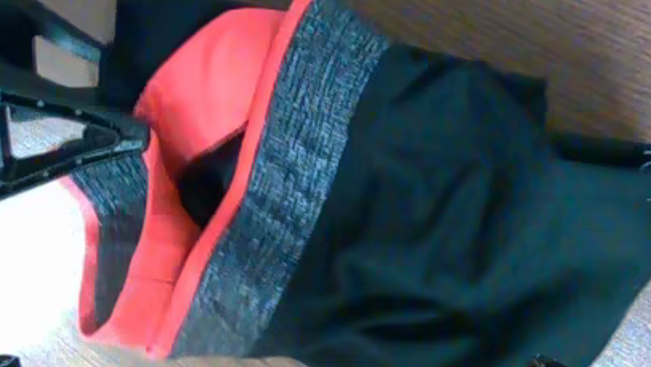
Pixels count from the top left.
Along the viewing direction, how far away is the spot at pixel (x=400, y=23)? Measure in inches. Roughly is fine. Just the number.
10
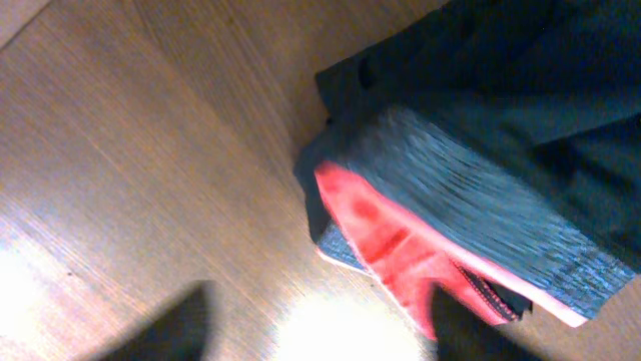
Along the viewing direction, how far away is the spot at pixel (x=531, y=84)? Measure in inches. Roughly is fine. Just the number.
7
